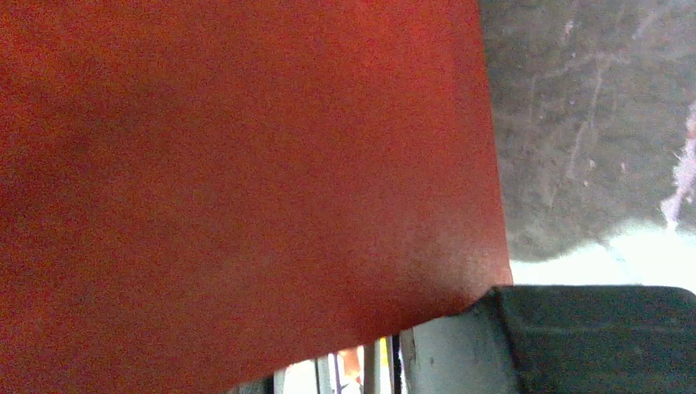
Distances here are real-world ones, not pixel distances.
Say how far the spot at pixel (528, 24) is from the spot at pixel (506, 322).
15.0cm
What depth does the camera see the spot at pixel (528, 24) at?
14.6cm
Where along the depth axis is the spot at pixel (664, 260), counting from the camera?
11.6cm
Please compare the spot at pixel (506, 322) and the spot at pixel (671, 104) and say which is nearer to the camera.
the spot at pixel (506, 322)
